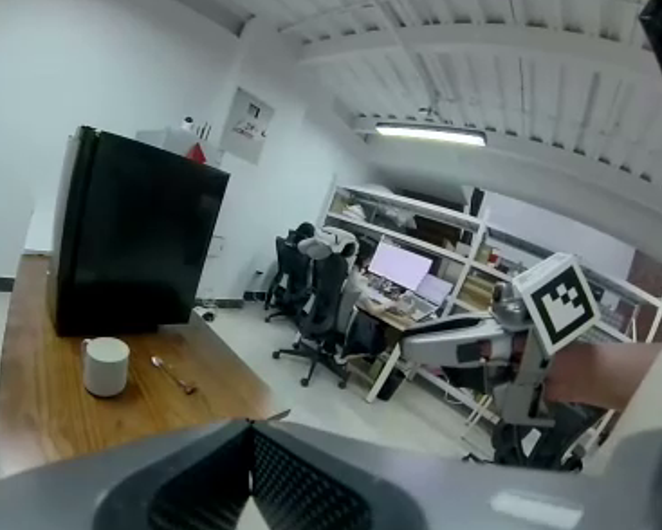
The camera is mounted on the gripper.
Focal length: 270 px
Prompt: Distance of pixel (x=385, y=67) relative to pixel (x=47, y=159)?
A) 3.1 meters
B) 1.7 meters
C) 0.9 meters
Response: A

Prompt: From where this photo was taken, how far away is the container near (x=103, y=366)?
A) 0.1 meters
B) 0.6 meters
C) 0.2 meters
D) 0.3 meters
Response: D

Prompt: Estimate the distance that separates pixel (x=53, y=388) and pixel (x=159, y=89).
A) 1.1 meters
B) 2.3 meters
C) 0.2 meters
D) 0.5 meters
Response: B

